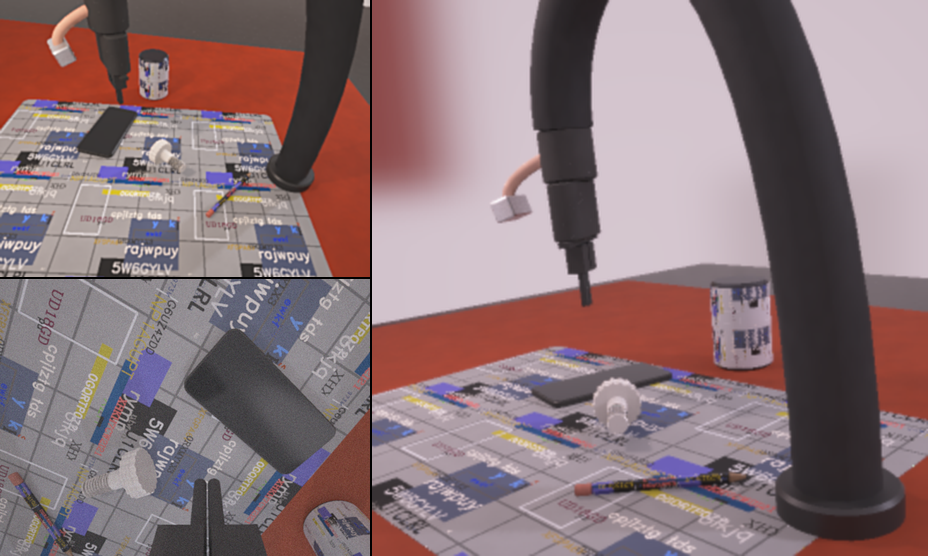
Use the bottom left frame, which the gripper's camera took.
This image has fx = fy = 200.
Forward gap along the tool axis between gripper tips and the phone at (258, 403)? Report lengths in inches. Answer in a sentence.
In the gripper's forward direction, the gap from the tips to the phone at (258, 403) measures 4 in.
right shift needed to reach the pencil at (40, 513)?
No
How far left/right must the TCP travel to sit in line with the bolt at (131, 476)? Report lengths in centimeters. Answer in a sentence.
The left/right gap between the gripper fingers and the bolt at (131, 476) measures 7 cm left.
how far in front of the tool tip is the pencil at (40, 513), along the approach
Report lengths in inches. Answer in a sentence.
In the pointing direction, the distance still to close between the jaws and the pencil at (40, 513) is 4 in.
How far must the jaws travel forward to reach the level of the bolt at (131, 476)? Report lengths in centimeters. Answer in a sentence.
Only counting the approach direction, the bolt at (131, 476) is forward of the fingertip plane by 7 cm.
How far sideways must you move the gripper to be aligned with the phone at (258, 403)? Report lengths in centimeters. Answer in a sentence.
Seen from the wrist camera, the phone at (258, 403) is offset from the fingertips by 5 cm right.
